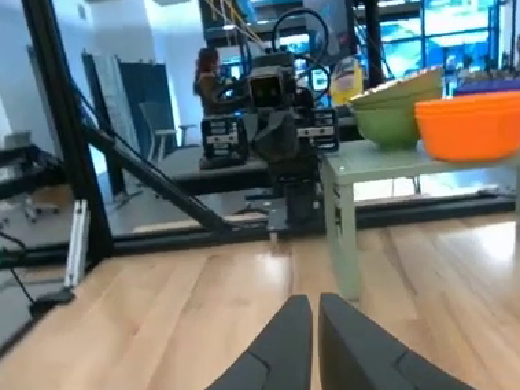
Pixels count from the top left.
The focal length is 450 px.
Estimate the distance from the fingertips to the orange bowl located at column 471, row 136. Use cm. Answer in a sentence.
The gap between the jaw tips and the orange bowl located at column 471, row 136 is about 41.7 centimetres.
